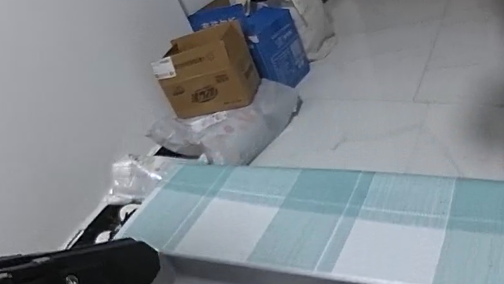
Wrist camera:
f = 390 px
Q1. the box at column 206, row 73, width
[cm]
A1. 28.9 centimeters

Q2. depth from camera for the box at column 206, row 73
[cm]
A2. 109.7 centimeters

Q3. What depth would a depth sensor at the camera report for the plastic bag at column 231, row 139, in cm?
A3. 107.7 centimeters

